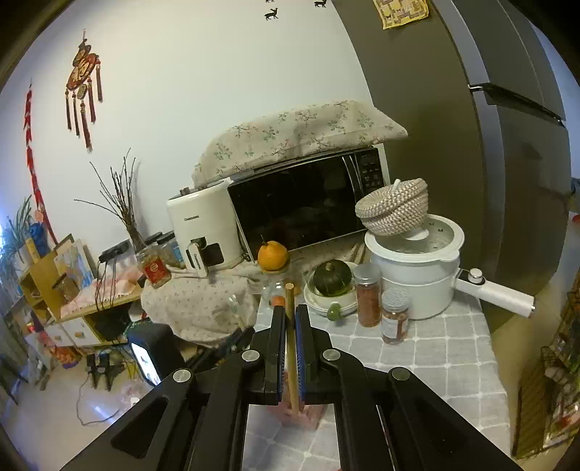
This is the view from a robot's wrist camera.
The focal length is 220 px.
Estimate how far from the lens the surface at (186, 95) is.
approximately 0.685 m
State how much farther from the camera the surface at (367, 229) is than the surface at (468, 146).
approximately 0.310 m
Give me the depth of the surface at (366, 153).
approximately 0.562 m
What depth does the camera see the surface at (336, 395) at?
approximately 0.065 m
